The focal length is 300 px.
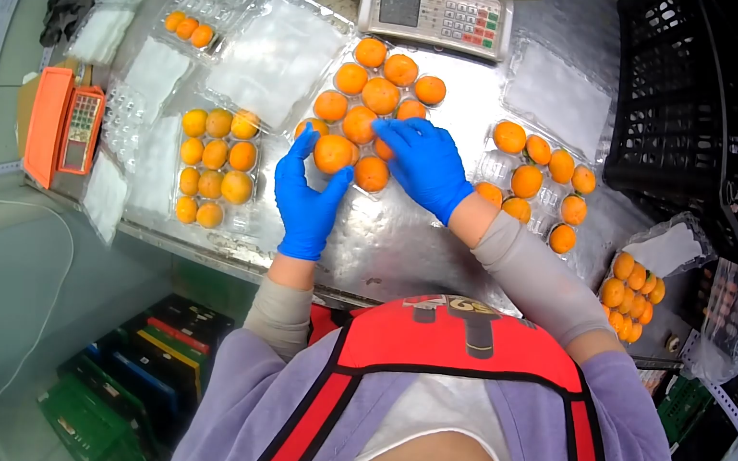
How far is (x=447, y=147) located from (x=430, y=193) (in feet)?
0.213

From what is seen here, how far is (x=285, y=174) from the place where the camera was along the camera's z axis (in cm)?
34.0

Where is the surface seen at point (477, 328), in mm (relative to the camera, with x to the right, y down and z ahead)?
(99, 86, 244)

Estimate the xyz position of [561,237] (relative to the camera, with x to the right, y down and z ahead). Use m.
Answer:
(0.311, 0.008, 0.403)

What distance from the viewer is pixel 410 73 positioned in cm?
39.0

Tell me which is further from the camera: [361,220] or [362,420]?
[361,220]

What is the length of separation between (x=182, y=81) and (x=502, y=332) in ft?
2.066

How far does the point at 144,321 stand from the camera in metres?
1.097

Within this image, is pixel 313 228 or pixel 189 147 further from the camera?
pixel 189 147

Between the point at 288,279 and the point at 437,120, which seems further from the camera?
the point at 437,120

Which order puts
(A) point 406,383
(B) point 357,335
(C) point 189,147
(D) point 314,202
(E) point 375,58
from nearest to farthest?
1. (A) point 406,383
2. (B) point 357,335
3. (D) point 314,202
4. (E) point 375,58
5. (C) point 189,147

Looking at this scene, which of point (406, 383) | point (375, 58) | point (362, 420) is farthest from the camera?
point (375, 58)

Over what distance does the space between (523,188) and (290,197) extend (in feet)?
1.107

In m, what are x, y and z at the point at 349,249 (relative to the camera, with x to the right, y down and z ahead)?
(-0.032, 0.031, 0.487)

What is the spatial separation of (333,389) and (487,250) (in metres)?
0.237

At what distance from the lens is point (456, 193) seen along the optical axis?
357mm

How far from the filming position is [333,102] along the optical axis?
0.409 meters

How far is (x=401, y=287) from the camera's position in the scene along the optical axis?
478 millimetres

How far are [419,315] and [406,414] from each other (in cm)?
10.4

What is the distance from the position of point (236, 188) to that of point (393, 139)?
246 mm

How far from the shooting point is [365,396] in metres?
0.189

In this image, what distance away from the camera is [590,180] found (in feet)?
1.258

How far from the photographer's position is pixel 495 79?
42.2cm
